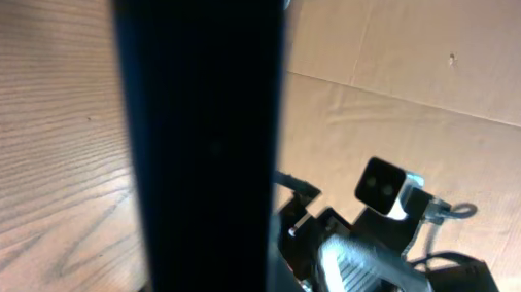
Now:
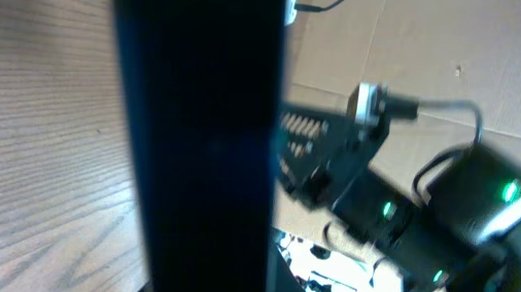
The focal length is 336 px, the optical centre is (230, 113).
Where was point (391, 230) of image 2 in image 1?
moved
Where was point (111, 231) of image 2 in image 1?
[104, 220]
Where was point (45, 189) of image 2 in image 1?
[35, 178]
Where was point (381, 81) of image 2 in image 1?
[375, 69]
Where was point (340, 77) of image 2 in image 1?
[334, 65]
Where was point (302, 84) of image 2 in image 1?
[295, 72]
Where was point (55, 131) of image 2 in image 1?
[43, 118]
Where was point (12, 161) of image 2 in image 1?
[0, 149]
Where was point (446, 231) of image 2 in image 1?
moved
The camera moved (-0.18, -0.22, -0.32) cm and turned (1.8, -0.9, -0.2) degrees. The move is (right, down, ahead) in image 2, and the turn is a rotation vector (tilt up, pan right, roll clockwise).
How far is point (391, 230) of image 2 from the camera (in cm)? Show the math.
Same point in image 1: it moved, so can't triangulate
Estimated depth ≈ 26.5 cm
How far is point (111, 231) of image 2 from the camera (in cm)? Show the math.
Same point in image 1: (104, 220)
Lens distortion: small
Corrected for the turn = (104, 220) rotated by (-1.8, 0.9, 0.2) degrees = (108, 231)
Disparity in x = 108 − 111 = -3 px, too small to triangulate
Estimated depth ≈ 31.6 cm
